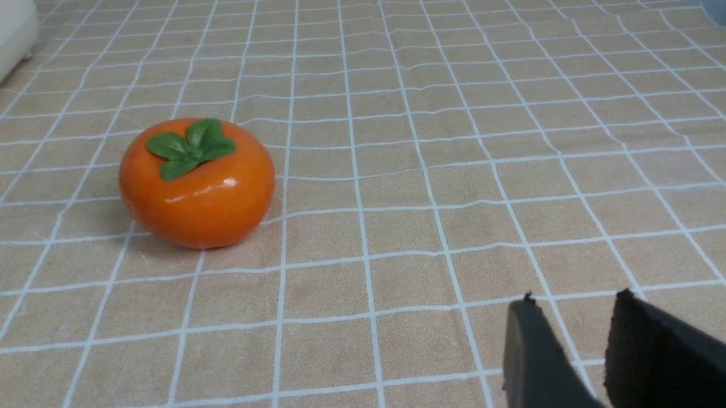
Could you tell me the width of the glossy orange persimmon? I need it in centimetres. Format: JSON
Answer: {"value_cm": 8.4}
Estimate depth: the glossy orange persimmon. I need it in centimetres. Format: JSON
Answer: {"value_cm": 27.7}
